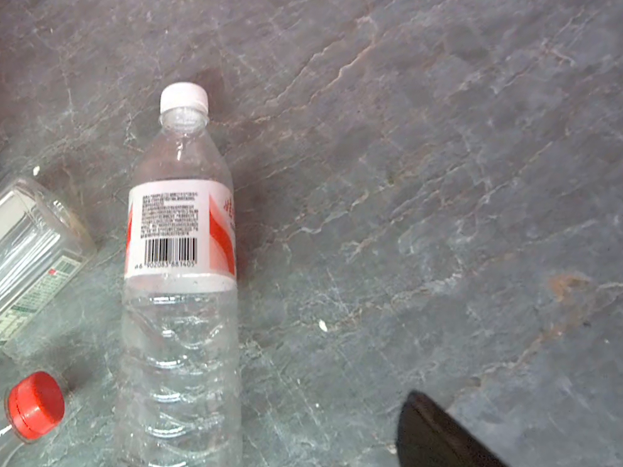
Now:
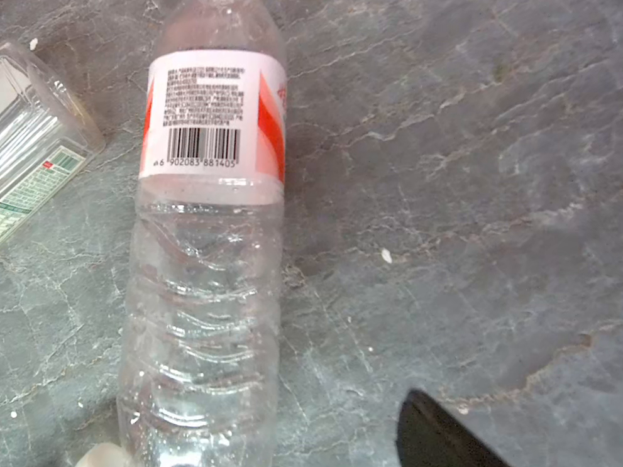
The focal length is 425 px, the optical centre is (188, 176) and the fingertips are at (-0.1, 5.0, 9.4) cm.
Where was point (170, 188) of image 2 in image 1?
[148, 285]
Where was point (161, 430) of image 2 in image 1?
out of view
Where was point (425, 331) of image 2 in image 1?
[357, 386]
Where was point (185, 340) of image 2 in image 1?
[167, 409]
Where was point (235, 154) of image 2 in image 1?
[194, 257]
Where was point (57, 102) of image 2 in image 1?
[57, 219]
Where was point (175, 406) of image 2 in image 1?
[159, 458]
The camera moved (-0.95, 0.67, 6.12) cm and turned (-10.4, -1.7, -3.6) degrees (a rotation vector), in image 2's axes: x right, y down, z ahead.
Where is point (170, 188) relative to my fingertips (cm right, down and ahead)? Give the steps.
Match in image 1: (148, 285)
Lens distortion: small, but non-square pixels can throw off triangulation
Depth ~ 16.5 cm
Right of the camera = (x - centre x) * depth / focal length = (170 - 188) * 16.5 / 425 = -0.7 cm
Down from the camera = (y - centre y) * depth / focal length = (188 - 176) * 16.5 / 425 = 0.5 cm
Offset = (right, down, depth) - fingertips = (-0.7, 0.5, 16.5) - (-0.1, 5.0, 9.4) = (-0.6, -4.5, 7.1) cm
Between the fingers? no
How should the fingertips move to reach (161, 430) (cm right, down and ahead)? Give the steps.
Match in image 1: out of view, so can't triangulate
Depth ~ 15.2 cm
Right of the camera ~ -1.0 cm
Down from the camera ~ 8.5 cm
Offset = (right, down, depth) - fingertips = (-1.0, 8.5, 15.2) - (-0.1, 5.0, 9.4) = (-0.9, 3.5, 5.8) cm
Between the fingers? no
